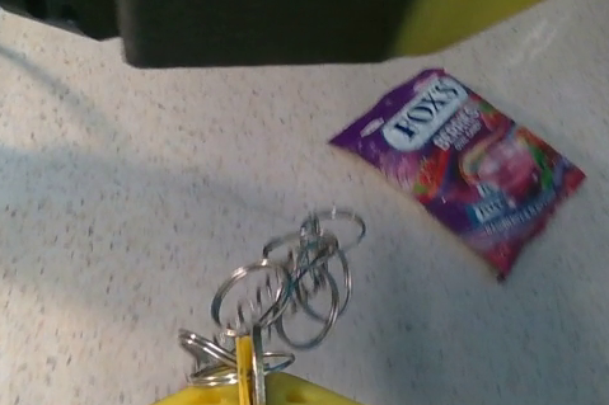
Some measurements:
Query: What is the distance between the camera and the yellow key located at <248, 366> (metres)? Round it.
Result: 0.08
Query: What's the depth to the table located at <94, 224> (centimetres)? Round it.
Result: 34
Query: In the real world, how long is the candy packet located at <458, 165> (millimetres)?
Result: 163
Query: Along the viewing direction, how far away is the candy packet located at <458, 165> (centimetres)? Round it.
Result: 37
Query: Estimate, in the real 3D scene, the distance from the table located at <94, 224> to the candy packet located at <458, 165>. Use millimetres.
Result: 266
